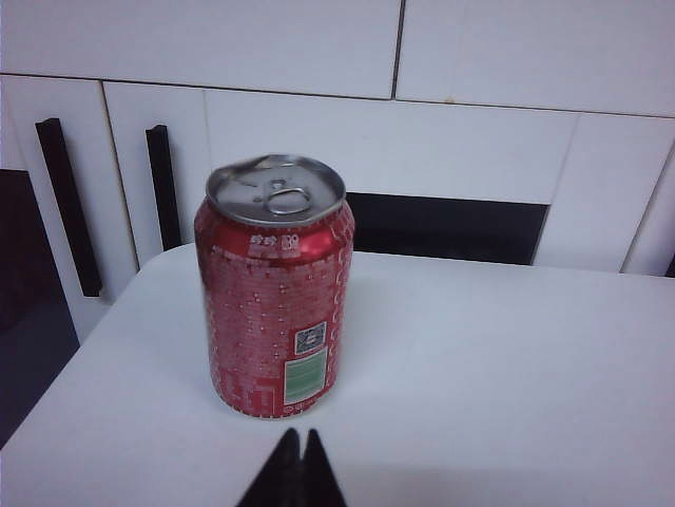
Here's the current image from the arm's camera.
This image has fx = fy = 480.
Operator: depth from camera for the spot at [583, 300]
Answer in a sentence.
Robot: Along the camera's viewing axis, the spot at [583, 300] is 13.1 in out.
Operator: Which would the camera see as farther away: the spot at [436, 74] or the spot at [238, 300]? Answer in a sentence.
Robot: Between the spot at [436, 74] and the spot at [238, 300], the more distant from the lens is the spot at [436, 74].
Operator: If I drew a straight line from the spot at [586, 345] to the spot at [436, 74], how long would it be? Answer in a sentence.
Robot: The straight-line distance between the spot at [586, 345] and the spot at [436, 74] is 7.6 in.
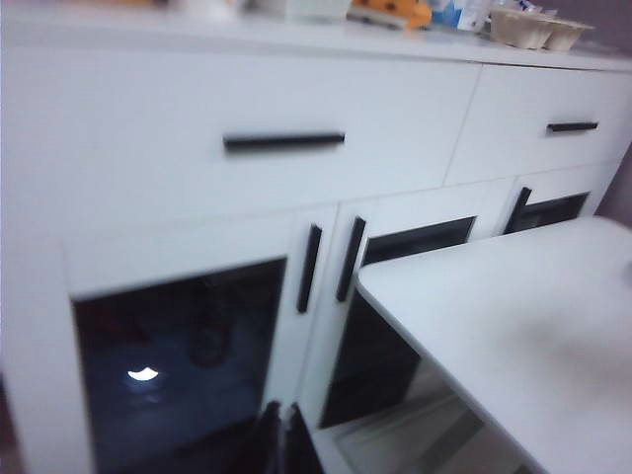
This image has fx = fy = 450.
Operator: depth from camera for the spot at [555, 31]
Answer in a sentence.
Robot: Along the camera's viewing axis, the spot at [555, 31] is 28.6 in out.
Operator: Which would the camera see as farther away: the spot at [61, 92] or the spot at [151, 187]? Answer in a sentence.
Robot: Between the spot at [61, 92] and the spot at [151, 187], the more distant from the lens is the spot at [151, 187].
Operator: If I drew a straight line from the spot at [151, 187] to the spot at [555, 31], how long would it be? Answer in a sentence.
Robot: The straight-line distance between the spot at [151, 187] and the spot at [555, 31] is 26.6 in.
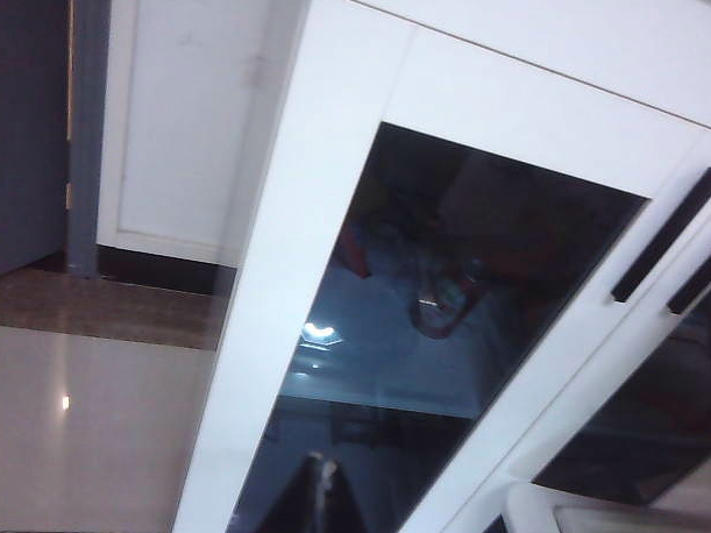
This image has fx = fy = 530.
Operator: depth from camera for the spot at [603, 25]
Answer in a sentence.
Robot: Along the camera's viewing axis, the spot at [603, 25] is 14.0 in out.
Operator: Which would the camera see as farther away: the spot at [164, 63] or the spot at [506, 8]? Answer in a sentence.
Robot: Between the spot at [164, 63] and the spot at [506, 8], the more distant from the lens is the spot at [164, 63].
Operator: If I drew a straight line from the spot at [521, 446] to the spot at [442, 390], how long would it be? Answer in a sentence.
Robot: The straight-line distance between the spot at [521, 446] and the spot at [442, 390] is 6.2 in.
